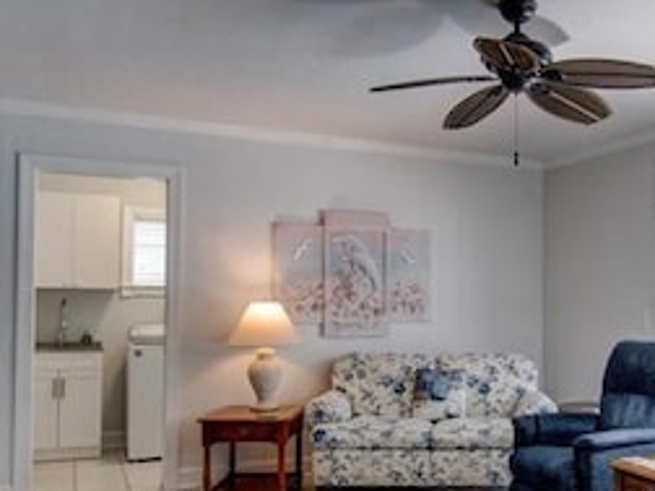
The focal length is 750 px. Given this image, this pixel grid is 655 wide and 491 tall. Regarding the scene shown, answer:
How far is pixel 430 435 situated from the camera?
14.3 ft

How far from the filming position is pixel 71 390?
611 centimetres

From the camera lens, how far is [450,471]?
4305mm

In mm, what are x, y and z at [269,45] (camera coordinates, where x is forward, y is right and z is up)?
(3550, -227, 890)

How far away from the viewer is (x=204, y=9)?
319cm

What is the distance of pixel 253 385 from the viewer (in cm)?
490

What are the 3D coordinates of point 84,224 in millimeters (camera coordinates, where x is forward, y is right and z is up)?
(6300, -1796, 137)

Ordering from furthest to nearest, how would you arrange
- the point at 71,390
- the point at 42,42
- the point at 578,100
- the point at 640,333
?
the point at 71,390 → the point at 640,333 → the point at 42,42 → the point at 578,100

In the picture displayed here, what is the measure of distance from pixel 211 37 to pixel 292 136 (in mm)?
1755

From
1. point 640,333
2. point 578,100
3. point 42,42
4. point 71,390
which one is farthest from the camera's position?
point 71,390

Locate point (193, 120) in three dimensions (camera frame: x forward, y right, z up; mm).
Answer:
(5007, -781, 765)

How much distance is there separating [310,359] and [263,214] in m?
1.04

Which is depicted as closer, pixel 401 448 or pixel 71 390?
pixel 401 448

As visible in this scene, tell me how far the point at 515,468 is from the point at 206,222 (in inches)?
102

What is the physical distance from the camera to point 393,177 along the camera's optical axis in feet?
18.0

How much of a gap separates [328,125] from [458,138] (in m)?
0.92

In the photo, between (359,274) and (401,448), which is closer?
(401,448)

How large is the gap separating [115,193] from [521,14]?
433 cm

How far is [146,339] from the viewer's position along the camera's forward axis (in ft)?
19.9

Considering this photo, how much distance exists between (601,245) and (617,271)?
0.27 meters

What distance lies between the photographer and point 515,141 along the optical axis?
514cm

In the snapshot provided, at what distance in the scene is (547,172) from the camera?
5.83 m

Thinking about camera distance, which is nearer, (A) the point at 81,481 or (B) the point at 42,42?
(B) the point at 42,42
